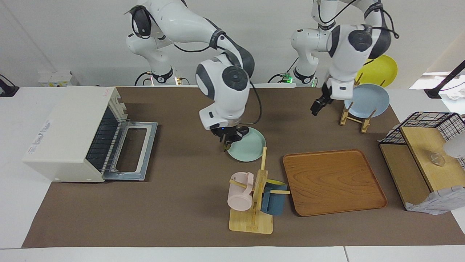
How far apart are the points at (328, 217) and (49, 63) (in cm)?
220.6
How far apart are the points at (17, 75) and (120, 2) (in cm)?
120.3
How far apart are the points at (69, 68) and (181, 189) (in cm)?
164.7
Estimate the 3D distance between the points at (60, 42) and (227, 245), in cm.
184.3
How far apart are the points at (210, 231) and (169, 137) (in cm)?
46.6
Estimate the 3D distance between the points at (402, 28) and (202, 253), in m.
2.03
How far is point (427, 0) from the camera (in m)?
1.51
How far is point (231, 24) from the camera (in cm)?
159.8
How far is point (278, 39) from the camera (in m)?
1.70
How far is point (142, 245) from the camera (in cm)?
77.9
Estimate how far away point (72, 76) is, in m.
1.88
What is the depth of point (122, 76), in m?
1.93
